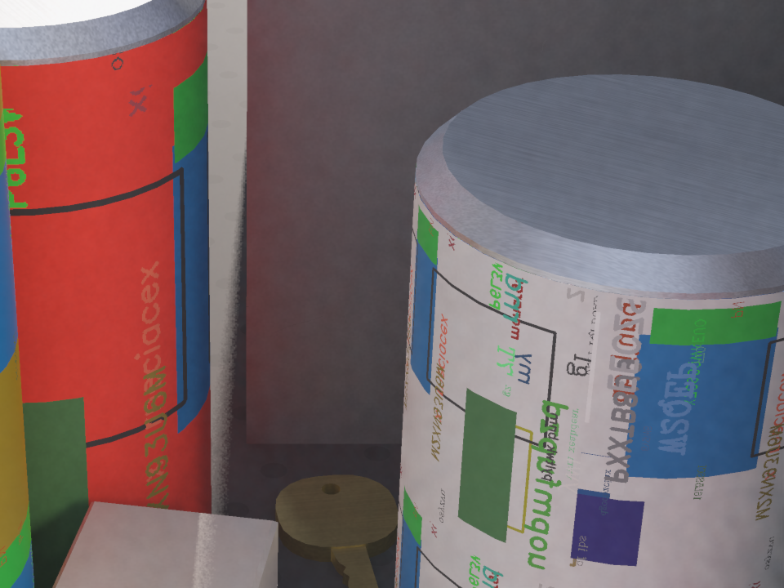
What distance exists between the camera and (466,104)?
38.7 centimetres

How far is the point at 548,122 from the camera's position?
12.30 inches

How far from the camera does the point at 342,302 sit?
0.408 meters

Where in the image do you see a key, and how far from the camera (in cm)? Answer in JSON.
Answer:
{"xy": [338, 523], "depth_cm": 39.3}

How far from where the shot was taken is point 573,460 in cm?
28.9

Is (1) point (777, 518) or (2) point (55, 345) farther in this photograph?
(2) point (55, 345)

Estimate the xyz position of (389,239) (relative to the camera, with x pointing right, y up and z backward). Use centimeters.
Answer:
(0.0, 1.1, -40.1)

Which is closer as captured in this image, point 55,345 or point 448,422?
point 448,422

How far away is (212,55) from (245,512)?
0.819 ft

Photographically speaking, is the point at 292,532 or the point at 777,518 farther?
the point at 292,532

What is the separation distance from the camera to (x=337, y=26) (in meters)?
0.377

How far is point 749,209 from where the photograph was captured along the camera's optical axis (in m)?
0.288

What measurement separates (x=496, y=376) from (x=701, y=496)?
36mm

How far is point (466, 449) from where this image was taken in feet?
0.985

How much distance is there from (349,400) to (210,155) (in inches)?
6.01

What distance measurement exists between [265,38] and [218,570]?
0.109 metres

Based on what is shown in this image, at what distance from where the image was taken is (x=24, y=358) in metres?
0.333

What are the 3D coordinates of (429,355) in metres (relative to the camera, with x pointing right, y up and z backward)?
(0.006, -0.010, -0.303)
